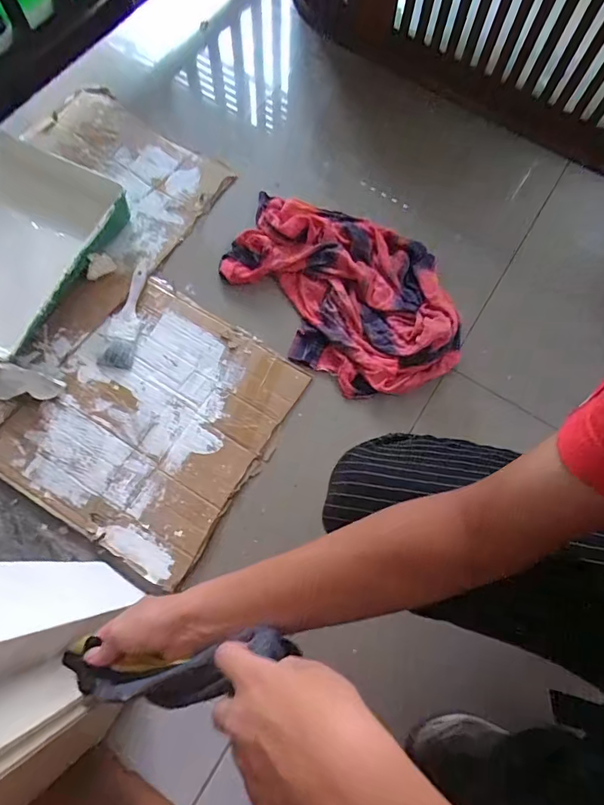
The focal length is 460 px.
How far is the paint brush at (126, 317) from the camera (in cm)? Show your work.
Edge pixels: (145, 259), (111, 368)
True size across the line of sight ≈ 19.2 cm
Size in the image = √((145 - 111)² + (368 - 259)²) = 114 px
Depth = focal length · true size / size in the image = 460 · 19.2 / 114 = 77.5 cm
